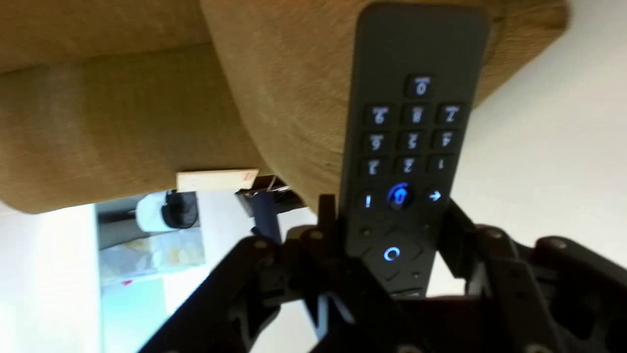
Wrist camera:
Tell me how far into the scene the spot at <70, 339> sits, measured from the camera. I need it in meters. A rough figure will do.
2.18
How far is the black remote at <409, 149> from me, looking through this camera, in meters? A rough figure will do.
0.13
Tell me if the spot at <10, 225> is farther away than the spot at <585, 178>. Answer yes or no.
yes
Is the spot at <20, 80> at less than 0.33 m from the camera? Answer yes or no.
no
